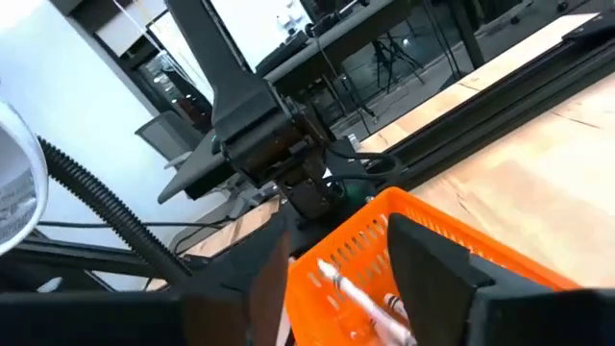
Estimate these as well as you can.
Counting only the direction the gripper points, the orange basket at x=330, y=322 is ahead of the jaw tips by seven centimetres.
